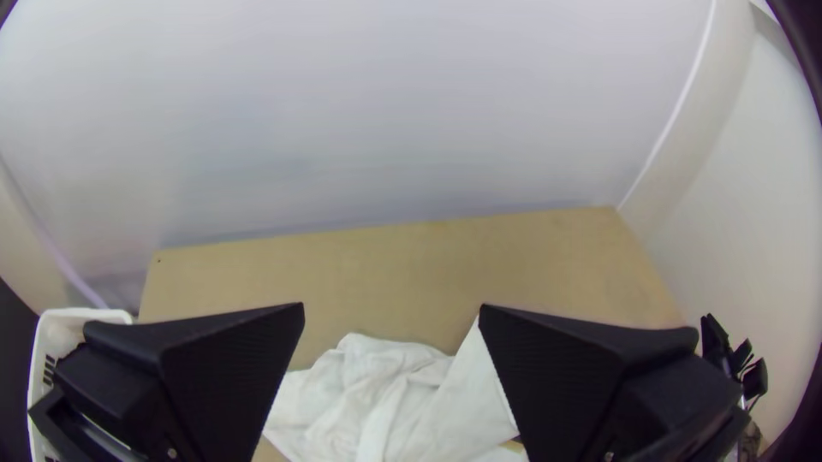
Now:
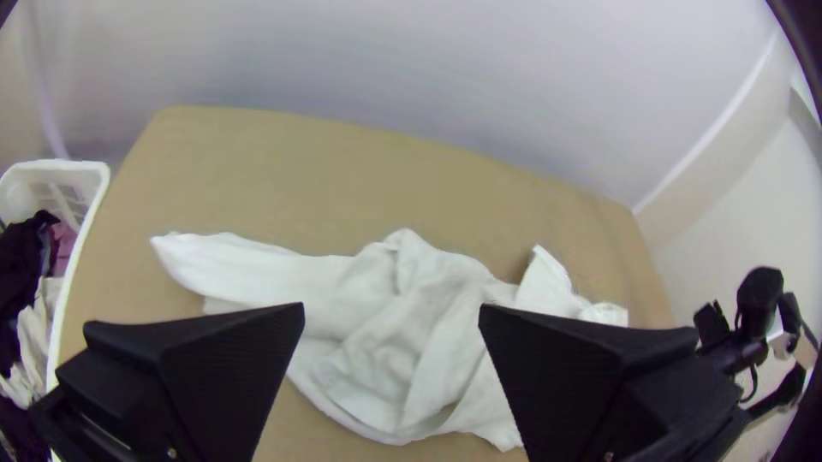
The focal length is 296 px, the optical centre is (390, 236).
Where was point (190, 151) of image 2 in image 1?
[186, 295]
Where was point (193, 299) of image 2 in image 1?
hidden
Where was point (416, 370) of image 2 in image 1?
[358, 447]
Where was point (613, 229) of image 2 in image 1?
[592, 245]
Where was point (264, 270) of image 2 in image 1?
hidden
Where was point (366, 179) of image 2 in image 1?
[323, 291]
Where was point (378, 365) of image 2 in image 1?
[335, 447]
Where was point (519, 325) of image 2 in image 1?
on the gripper
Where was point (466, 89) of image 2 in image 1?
[402, 168]
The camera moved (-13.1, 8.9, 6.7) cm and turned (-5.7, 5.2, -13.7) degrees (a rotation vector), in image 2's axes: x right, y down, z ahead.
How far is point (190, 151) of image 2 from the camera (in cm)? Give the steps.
Match in image 1: (186, 295)
Lens distortion: too large to triangulate
Estimated depth ≈ 32.5 cm
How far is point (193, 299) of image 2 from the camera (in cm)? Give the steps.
Match in image 1: hidden, so can't triangulate
Estimated depth ≈ 23.8 cm
